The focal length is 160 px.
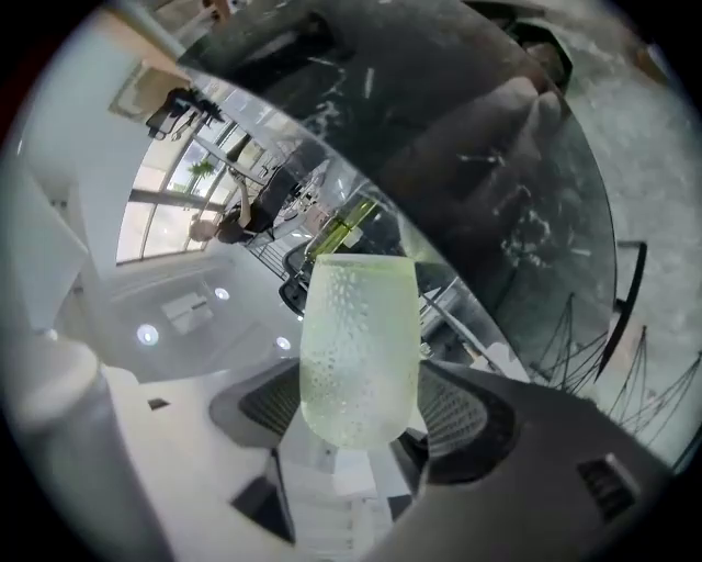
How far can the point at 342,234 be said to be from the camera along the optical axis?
1.264 feet

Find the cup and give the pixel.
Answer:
(360,346)
